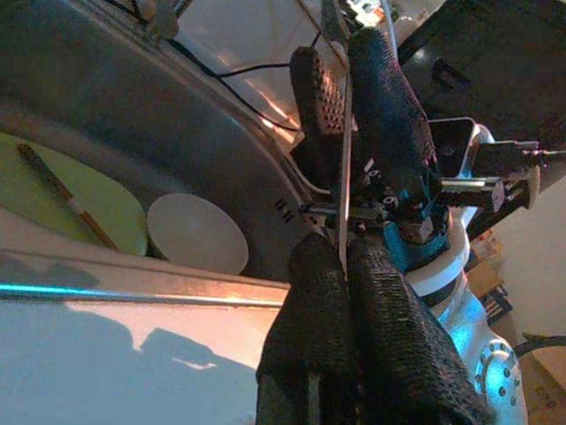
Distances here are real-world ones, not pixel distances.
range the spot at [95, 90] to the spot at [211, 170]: 20.7 cm
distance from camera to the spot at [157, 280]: 20.5 cm
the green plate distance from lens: 43.9 cm
